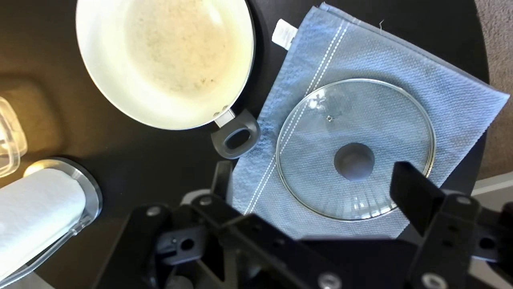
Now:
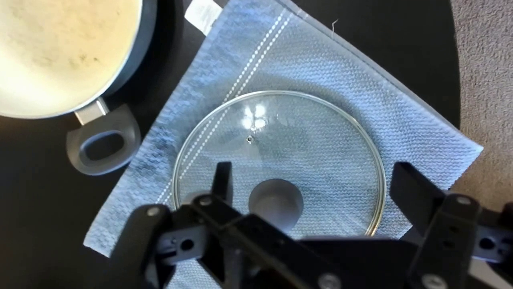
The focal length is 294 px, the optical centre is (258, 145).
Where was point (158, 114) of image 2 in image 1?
[261, 111]
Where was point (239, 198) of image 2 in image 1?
[324, 161]
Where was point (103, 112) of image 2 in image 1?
[232, 117]
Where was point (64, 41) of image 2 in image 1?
[190, 72]
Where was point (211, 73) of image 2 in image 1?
[295, 76]
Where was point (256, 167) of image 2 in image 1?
[334, 137]
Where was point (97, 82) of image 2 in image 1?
[216, 96]
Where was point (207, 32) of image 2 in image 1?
[288, 47]
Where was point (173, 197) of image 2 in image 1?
[277, 167]
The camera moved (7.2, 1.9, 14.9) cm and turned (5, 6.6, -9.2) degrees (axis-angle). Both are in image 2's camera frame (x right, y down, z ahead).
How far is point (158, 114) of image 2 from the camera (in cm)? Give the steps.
In image 1: (261, 111)
Lens distortion: small
Without the rotation = (261, 111) rotated by (-5, -6.6, 9.2) degrees = (231, 135)
Shift in x = 231 - 158 = 73 px
Pixels from centre = 231 - 258 = -27 px
Depth = (focal length * move right - pixels from centre * move ahead) / shift = (294 * 7.2 - (-27) * 14.9) / 73 = (2116.8 - (-402.3)) / 73 = 2519.1 / 73 = 34.5 cm
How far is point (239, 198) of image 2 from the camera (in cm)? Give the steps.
In image 1: (324, 161)
Lens distortion: small
Without the rotation = (324, 161) rotated by (-5, -6.6, 9.2) degrees = (284, 194)
Shift in x = 284 - 239 = 45 px
Pixels from centre = 284 - 258 = 26 px
Depth = (focal length * move right - pixels from centre * move ahead) / shift = (294 * 7.2 - 26 * 14.9) / 45 = (2116.8 - 387.4) / 45 = 1729.4 / 45 = 38.4 cm
